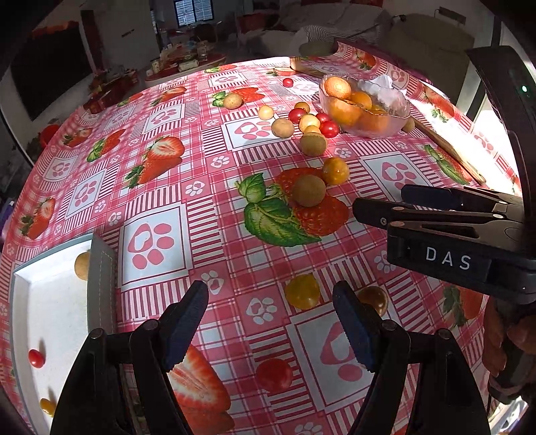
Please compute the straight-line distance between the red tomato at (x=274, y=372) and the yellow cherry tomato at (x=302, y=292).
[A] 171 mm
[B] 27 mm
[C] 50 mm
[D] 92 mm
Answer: [C] 50 mm
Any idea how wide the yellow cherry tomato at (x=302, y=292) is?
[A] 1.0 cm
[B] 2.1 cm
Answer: [B] 2.1 cm
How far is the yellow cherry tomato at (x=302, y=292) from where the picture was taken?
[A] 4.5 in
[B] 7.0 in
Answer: [A] 4.5 in
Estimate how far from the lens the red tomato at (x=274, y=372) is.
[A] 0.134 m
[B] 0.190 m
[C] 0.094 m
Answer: [C] 0.094 m
